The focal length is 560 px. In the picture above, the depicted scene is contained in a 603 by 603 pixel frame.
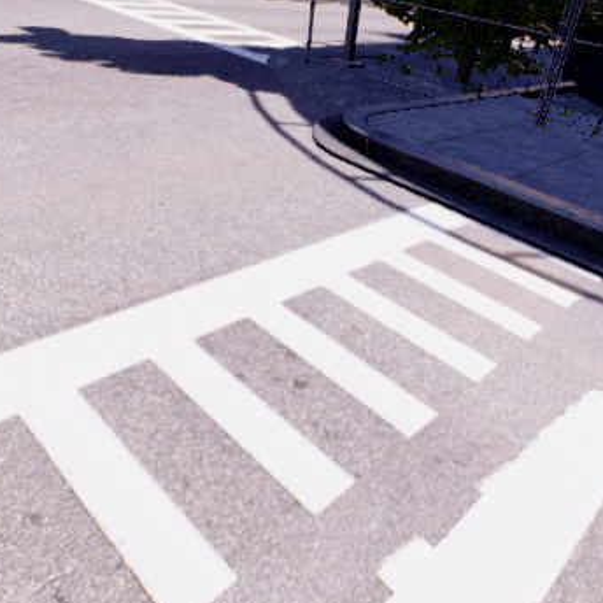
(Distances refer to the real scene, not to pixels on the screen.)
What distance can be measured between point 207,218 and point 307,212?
943 mm

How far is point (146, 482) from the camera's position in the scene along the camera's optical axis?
2756mm

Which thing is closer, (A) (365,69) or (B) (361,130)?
(B) (361,130)

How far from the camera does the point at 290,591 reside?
2367 millimetres

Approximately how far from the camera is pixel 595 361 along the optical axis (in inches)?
148

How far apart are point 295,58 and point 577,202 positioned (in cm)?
785

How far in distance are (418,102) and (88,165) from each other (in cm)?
524

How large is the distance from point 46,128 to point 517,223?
17.5 feet

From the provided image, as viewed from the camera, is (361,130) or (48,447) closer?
(48,447)

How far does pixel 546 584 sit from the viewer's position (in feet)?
7.95

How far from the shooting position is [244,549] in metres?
2.50

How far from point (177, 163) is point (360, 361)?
357 cm

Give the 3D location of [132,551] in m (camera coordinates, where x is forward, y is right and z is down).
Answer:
(2.48, -0.66, 1.00)

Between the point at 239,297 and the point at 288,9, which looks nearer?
the point at 239,297

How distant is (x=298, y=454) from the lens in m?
2.94

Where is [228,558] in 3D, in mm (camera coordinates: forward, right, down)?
(2472, -278, 1041)

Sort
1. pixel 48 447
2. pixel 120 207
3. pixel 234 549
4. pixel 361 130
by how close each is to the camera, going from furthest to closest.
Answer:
pixel 361 130 → pixel 120 207 → pixel 48 447 → pixel 234 549

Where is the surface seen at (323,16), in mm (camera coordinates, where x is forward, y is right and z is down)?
(20206, 872, -10742)

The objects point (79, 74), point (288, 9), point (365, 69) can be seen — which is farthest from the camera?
point (288, 9)

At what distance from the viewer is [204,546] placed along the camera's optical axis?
2.51 metres

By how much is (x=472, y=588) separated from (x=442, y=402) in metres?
1.11

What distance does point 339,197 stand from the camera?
5.78 metres

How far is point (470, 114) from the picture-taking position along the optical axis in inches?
333
